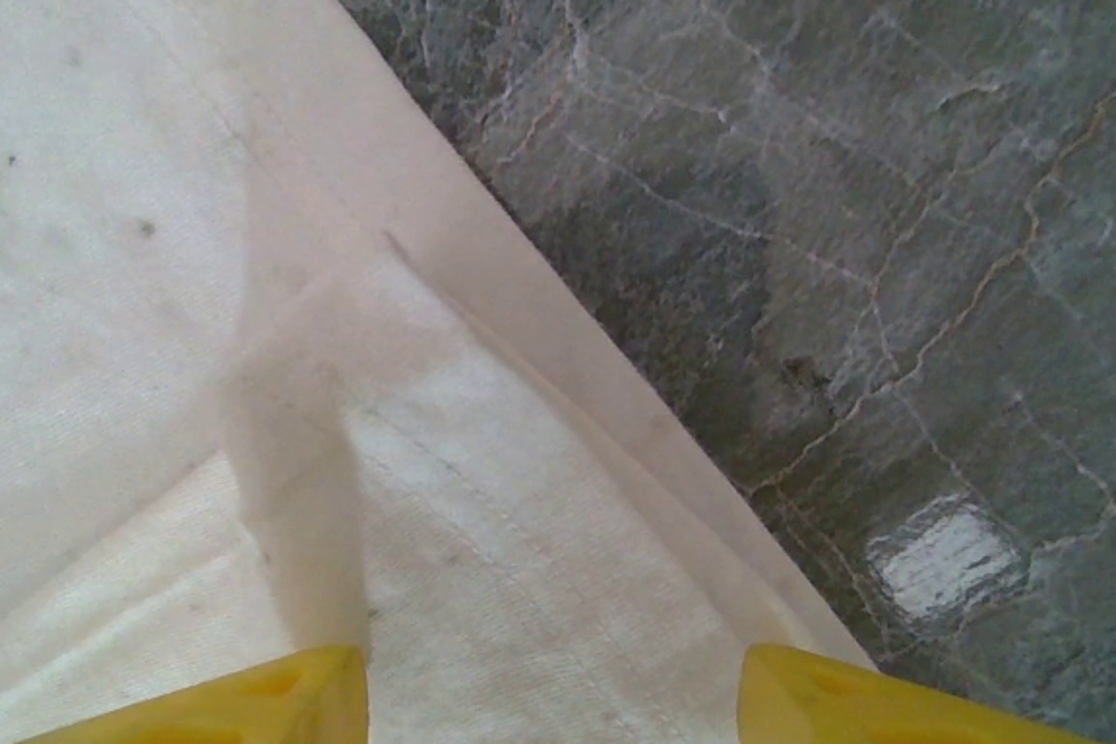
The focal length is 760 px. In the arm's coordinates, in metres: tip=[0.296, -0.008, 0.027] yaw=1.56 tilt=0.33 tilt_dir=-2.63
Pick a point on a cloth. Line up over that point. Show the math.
Cloth: at (256, 371)
Spot straight below the gripper: (565, 642)
Error right in the picture ≈ -0.043 m
Error up in the picture ≈ 0.037 m
Picture right, in the arm's axes = (cos(yaw), sin(yaw)) = (cos(1.56), sin(1.56)) = (0.011, 1.000)
Picture up, in the arm's axes = (-sin(yaw), cos(yaw)) = (-1.000, 0.011)
Move = error right × picture right + error up × picture up = -0.043 × (0.011, 1.000) + 0.037 × (-1.000, 0.011) = (-0.037, -0.043) m
Goal = tip + move = (0.296, -0.008) + (-0.037, -0.043) = (0.259, -0.051) m
Length of the move = √((-0.037)² + (-0.043)²) = 0.057 m
Lined up before the move (within 0.02 m)? 0.057 ≥ 0.02, so no
